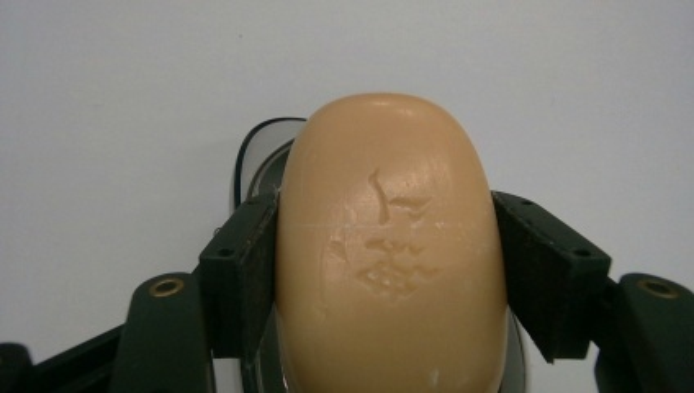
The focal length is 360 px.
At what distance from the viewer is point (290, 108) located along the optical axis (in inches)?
8.40

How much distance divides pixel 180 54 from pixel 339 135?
0.626 ft

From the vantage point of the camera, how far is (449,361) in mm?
75

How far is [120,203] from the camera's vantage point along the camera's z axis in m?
0.178

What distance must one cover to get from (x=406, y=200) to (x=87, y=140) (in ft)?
0.642

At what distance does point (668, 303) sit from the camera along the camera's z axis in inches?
2.36

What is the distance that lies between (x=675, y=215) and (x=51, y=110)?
13.96 inches

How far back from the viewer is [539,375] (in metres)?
0.147

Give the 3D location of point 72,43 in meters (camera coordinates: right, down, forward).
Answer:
(-0.179, -0.100, 0.229)

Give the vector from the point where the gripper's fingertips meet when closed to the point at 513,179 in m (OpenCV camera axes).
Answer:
(0.083, -0.017, 0.085)

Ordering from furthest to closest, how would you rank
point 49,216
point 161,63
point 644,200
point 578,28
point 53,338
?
point 578,28 > point 161,63 > point 644,200 > point 49,216 > point 53,338

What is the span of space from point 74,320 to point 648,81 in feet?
1.194

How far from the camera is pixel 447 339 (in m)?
0.076

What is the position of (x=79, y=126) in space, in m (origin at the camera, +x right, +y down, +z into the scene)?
(-0.151, -0.039, 0.198)

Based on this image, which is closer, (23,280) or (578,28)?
(23,280)

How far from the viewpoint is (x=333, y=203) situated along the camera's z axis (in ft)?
0.274

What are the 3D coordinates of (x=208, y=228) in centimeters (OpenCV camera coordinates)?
(-6.8, 1.5, 17.4)

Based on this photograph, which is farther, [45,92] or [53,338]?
[45,92]

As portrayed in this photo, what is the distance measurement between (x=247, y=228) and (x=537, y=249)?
0.207 feet

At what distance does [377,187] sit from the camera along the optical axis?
84 mm

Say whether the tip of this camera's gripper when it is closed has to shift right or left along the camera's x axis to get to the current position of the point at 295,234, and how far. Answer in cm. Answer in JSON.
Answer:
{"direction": "left", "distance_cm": 2.2}

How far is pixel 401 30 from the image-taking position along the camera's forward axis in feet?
0.838

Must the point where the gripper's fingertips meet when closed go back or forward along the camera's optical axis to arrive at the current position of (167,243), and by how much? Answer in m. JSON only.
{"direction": "forward", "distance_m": 0.056}

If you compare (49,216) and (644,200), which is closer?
(49,216)

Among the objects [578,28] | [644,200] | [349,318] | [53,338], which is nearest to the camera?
[349,318]

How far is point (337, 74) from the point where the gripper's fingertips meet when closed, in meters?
0.146

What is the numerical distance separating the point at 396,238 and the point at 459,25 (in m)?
0.239
